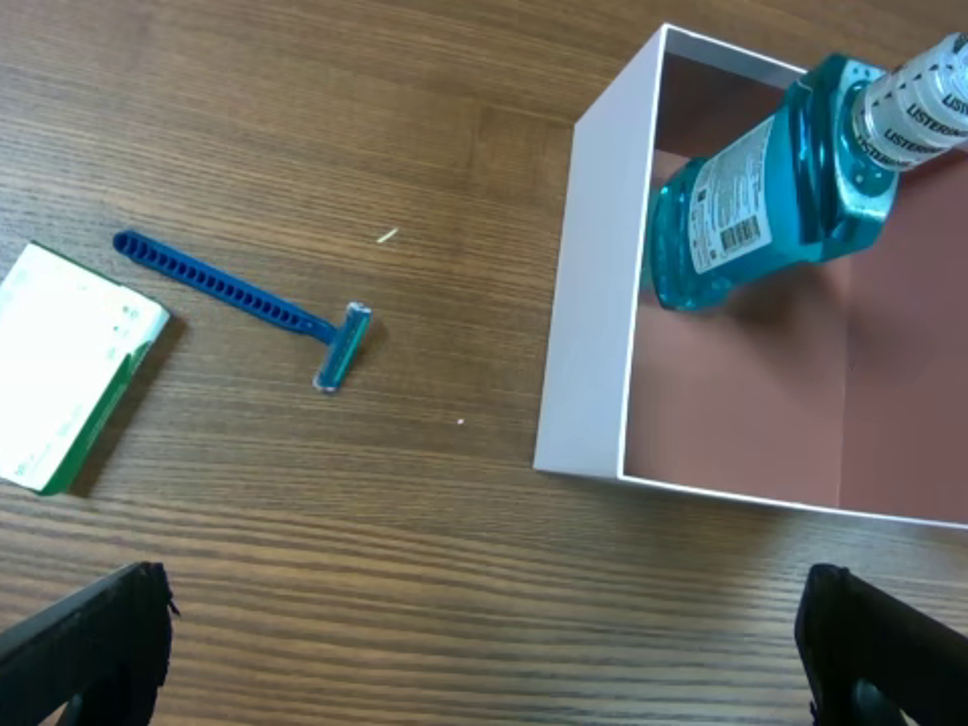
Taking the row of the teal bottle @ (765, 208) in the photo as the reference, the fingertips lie below it.
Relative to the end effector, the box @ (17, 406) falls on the left.
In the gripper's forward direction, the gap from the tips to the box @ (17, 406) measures 14.7 centimeters.
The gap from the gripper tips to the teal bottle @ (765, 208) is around 22.5 centimeters.
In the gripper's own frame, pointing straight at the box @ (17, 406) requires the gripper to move down.
